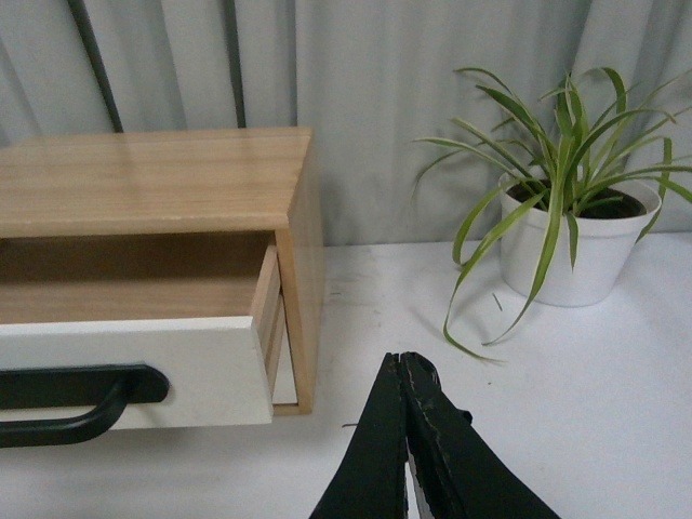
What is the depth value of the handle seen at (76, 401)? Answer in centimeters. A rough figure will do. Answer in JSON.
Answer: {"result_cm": 24}
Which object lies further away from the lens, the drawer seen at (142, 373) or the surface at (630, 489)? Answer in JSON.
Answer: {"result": "surface at (630, 489)"}
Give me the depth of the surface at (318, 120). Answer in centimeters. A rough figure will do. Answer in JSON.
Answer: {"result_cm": 59}
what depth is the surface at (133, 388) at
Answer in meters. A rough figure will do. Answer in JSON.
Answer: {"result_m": 0.24}
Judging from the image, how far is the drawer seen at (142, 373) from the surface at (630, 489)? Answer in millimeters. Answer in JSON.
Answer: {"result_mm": 391}
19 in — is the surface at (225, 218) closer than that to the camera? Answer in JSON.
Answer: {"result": true}
